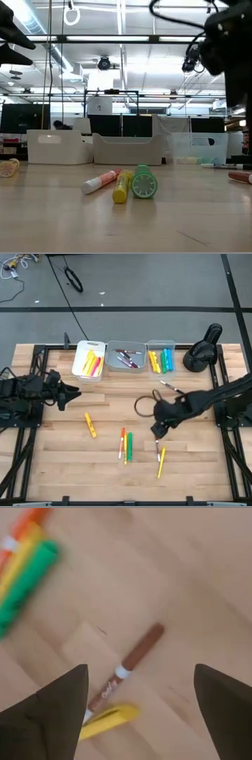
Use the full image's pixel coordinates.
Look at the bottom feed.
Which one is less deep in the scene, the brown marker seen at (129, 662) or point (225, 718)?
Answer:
point (225, 718)
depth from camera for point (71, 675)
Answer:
3.5 inches
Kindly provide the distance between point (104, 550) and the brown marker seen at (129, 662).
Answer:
3.7 inches
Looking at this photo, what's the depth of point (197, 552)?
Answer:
6.5 inches
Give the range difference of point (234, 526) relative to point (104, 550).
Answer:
-1.3 inches
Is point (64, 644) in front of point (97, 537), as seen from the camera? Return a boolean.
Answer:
false
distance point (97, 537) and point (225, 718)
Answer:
6.5 inches
